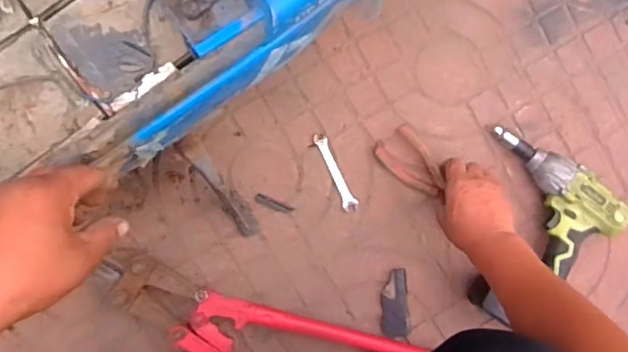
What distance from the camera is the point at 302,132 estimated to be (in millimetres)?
784

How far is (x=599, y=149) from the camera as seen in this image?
82.1 centimetres

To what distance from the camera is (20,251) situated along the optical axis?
0.375 m

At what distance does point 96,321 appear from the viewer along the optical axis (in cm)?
77.7

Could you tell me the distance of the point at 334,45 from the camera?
796 millimetres

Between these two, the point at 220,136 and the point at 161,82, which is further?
the point at 220,136

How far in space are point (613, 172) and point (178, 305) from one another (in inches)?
26.53

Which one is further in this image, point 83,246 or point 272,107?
point 272,107

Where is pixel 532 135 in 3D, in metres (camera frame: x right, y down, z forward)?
(0.325, -0.060, 0.814)

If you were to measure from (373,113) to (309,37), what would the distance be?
231 millimetres

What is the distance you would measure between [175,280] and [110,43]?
352 millimetres

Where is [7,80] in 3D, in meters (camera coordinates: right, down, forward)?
(-0.278, -0.086, 0.543)

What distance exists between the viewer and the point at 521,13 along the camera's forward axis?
0.809 metres

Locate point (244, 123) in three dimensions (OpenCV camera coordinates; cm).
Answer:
(-9.3, -7.0, 78.3)

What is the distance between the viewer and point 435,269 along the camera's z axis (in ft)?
2.604

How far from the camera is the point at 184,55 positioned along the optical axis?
0.543 m

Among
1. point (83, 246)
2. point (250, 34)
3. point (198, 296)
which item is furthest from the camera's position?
point (198, 296)

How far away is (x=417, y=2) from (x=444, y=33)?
0.057 m

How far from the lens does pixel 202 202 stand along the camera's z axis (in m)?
0.781

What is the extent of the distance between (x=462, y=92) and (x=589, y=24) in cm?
21.8

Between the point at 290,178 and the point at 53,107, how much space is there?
0.326m

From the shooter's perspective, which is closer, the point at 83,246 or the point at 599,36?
the point at 83,246

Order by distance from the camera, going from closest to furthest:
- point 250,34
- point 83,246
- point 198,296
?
point 83,246, point 250,34, point 198,296
